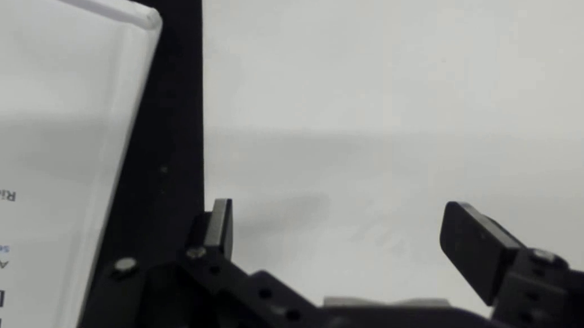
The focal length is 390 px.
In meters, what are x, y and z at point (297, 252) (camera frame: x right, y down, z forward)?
(0.003, 0.057, 0.247)

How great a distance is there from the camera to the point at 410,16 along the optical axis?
0.179 m

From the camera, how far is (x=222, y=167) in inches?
7.82

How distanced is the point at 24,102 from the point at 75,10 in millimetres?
36

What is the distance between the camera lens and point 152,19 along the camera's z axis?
0.479ft

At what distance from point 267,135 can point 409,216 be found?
4.49 inches

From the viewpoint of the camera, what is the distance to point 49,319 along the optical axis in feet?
0.569

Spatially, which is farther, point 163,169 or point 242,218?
point 242,218

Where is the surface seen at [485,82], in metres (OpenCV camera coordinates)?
(0.099, -0.042, 0.208)

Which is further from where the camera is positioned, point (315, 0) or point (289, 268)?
point (289, 268)

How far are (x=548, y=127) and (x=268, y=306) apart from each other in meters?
0.220

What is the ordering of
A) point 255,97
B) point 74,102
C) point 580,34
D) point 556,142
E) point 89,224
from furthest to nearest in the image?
1. point 556,142
2. point 580,34
3. point 255,97
4. point 89,224
5. point 74,102

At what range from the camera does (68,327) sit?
17.9 centimetres

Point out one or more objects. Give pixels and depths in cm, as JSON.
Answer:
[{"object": "book", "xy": [18, 104], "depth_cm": 12.1}]

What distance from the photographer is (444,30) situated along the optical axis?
0.613 feet

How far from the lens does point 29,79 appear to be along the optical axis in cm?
11.8

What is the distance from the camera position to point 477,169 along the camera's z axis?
242 mm

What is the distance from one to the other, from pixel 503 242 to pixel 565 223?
0.204 meters
